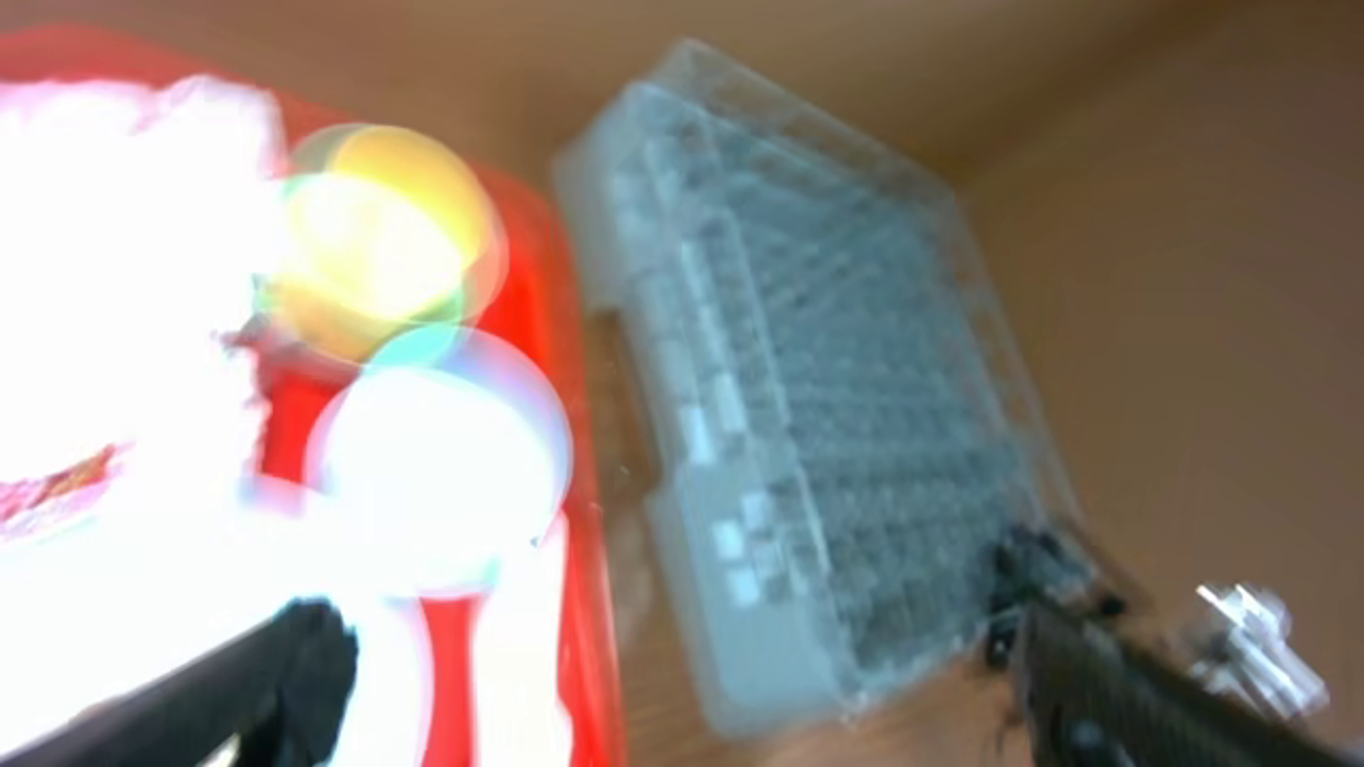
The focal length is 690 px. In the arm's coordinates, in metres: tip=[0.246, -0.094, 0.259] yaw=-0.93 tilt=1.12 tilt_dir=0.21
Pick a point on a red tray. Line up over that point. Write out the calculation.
Red tray: at (65, 52)
Going straight down, the gripper lands at: (249, 709)
Offset right in the picture: about -0.152 m
Offset up in the picture: about 0.270 m
Picture right, in the arm's axes = (cos(yaw), sin(yaw)) = (cos(-0.93), sin(-0.93)) = (0.598, -0.802)
Picture up, in the arm's axes = (-sin(yaw), cos(yaw)) = (0.802, 0.598)
Move = offset right * picture right + offset up * picture up = -0.152 * (0.598, -0.802) + 0.270 * (0.802, 0.598) = (0.126, 0.283) m
New position = tip + move = (0.246, -0.094) + (0.126, 0.283) = (0.372, 0.189) m
Length of the move = sqrt(0.126^2 + 0.283^2) = 0.310 m
Lined up already (within 0.02 m)? 0.310 >= 0.02, so no
